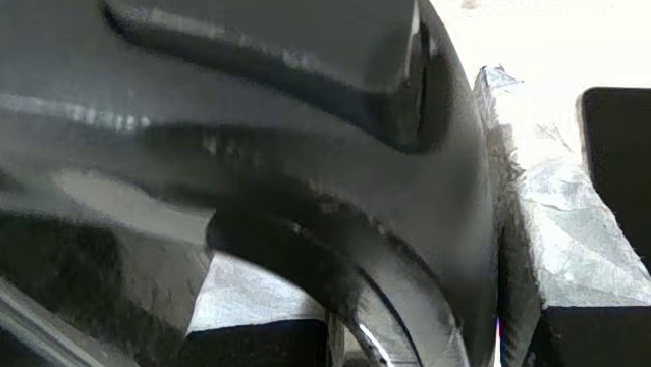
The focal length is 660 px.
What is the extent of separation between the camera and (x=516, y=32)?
34.6cm

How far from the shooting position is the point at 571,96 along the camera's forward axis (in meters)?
0.327

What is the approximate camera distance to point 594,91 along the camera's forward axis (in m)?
0.324

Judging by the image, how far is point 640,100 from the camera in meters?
0.319

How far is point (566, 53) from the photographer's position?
0.337 m

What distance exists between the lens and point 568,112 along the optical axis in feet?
1.060
